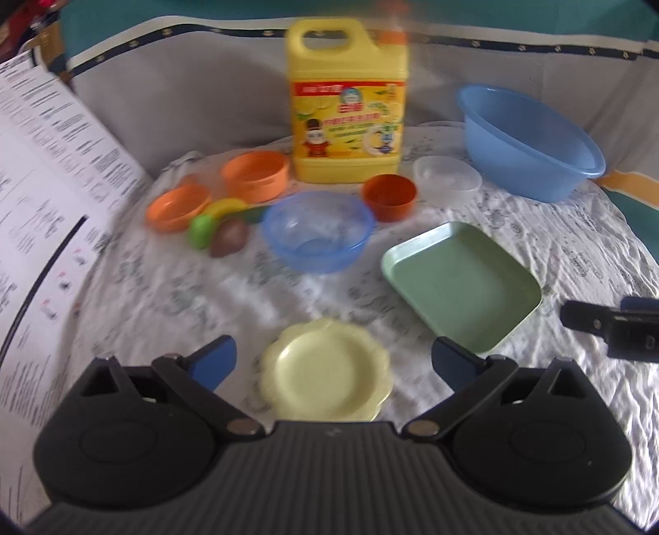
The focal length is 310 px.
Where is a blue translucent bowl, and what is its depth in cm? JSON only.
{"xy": [316, 231], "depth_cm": 34.5}
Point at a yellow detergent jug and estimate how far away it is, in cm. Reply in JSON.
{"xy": [346, 89], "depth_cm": 32.4}
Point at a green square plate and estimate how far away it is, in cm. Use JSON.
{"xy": [461, 281], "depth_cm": 29.0}
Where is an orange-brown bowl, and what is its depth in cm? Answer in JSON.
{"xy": [390, 196], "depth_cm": 36.6}
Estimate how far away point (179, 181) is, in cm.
43.4
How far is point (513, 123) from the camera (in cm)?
47.7
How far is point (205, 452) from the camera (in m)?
0.05
